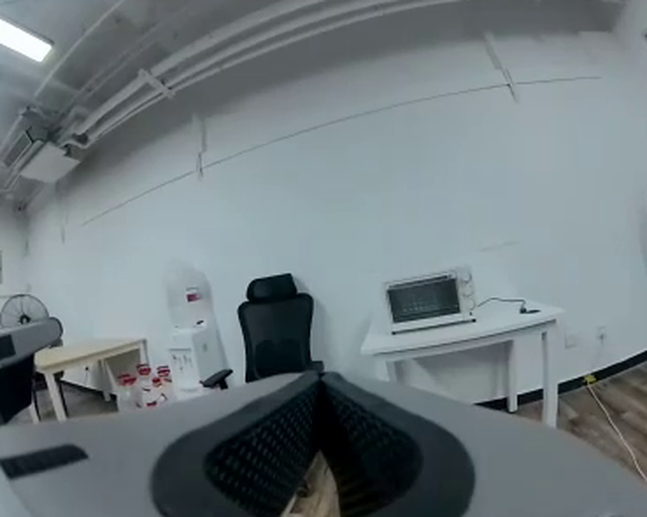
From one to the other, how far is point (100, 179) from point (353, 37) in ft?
10.212

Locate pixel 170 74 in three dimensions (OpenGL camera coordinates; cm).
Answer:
(-121.8, 145.1, -165.9)

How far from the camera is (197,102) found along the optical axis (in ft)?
7.009

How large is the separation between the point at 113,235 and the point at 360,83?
2817mm

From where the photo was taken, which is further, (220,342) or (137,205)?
(137,205)

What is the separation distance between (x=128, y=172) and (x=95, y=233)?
860 millimetres

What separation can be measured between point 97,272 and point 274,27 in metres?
3.015

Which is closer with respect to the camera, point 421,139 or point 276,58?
point 421,139

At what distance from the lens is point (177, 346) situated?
5.740 feet

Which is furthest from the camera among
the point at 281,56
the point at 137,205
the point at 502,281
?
the point at 137,205

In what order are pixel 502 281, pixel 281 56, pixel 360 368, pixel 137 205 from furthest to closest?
pixel 137 205 → pixel 281 56 → pixel 360 368 → pixel 502 281

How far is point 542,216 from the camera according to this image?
4.568 ft

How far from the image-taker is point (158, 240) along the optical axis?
217.9 cm

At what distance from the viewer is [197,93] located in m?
2.146

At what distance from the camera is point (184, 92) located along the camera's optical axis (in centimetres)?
219.7

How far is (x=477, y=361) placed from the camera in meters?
1.496

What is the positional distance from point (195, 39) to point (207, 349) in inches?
113.59

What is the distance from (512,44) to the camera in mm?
1404

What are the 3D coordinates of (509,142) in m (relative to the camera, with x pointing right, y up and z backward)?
(1.230, 0.753, -1.445)

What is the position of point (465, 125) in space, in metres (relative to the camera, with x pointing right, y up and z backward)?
(0.952, 0.884, -1.524)

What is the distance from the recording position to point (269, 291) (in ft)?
5.815

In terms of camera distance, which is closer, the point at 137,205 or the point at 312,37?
the point at 312,37

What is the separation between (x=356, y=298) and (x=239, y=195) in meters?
1.170
